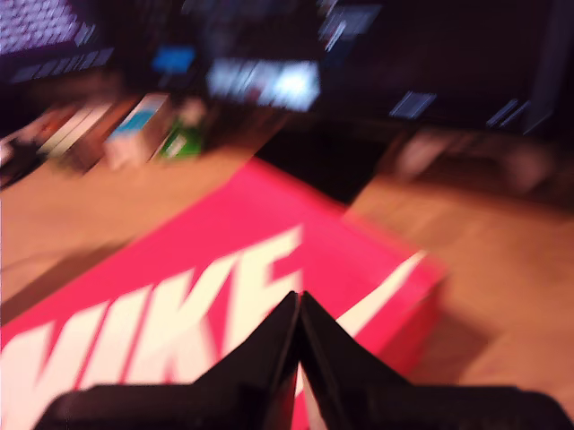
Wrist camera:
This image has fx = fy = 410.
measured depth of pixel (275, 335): 10cm.
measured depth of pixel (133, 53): 54cm.
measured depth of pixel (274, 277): 29cm.
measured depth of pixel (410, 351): 30cm.
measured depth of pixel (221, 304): 28cm.
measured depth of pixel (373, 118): 40cm.
